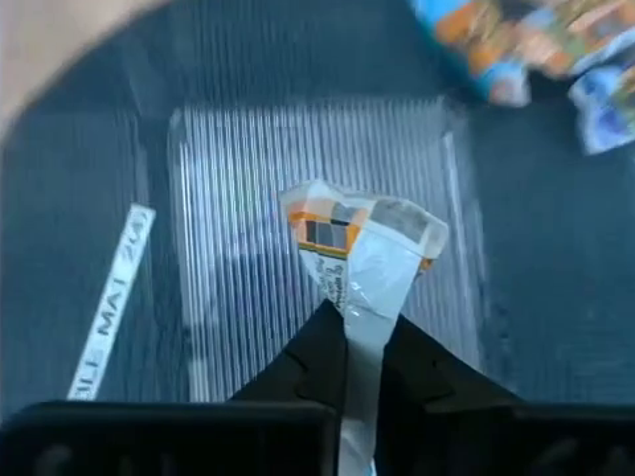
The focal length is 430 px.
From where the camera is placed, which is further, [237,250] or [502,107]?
[502,107]

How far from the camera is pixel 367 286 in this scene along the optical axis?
8.5cm

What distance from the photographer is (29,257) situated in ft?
0.526

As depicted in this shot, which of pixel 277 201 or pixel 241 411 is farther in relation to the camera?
pixel 277 201

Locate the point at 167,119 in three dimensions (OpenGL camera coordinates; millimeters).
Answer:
(-62, 49, -174)

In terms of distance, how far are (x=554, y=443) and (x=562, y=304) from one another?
0.177m

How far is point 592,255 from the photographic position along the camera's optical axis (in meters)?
0.193

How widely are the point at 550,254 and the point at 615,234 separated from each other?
0.034 m

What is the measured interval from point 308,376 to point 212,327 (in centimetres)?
11.0

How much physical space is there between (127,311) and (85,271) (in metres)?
0.023

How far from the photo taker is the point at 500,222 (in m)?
0.188

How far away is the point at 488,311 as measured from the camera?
18.2 cm

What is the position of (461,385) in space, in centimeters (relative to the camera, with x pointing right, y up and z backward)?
(2.1, -2.1, -6.3)

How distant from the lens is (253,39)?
0.184 m

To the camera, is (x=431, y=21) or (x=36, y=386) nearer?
(x=36, y=386)

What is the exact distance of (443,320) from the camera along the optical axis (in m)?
0.179

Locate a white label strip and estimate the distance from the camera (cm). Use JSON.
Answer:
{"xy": [114, 304], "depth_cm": 16.2}

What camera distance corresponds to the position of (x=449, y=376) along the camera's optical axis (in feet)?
0.214
